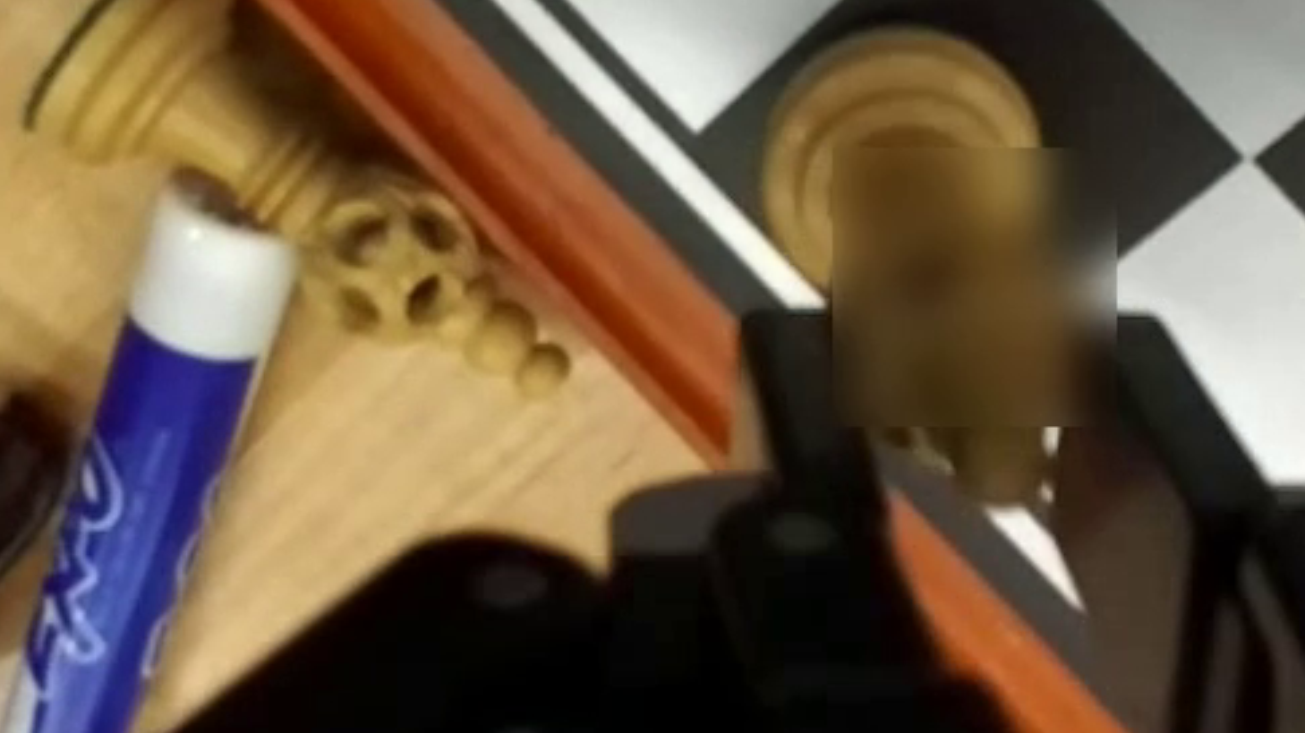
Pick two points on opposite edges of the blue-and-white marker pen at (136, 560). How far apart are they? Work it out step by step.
Real size ≈ 1.7 cm
Opposite edges: (58, 537), (189, 577)
Size in pixels = √((189 − 58)² + (577 − 537)²) = 137 px
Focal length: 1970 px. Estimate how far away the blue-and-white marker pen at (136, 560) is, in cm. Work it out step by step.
Distance from the camera = focal length × real size ÷ size in pixels = 1970 × 1.7 ÷ 137 = 24.4 cm
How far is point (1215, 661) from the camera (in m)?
0.14
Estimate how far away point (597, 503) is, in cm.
24.8
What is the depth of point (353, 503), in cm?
25.5
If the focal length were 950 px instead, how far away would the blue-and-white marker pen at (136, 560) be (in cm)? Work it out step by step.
Distance from the camera = focal length × real size ÷ size in pixels = 950 × 1.7 ÷ 137 = 11.8 cm
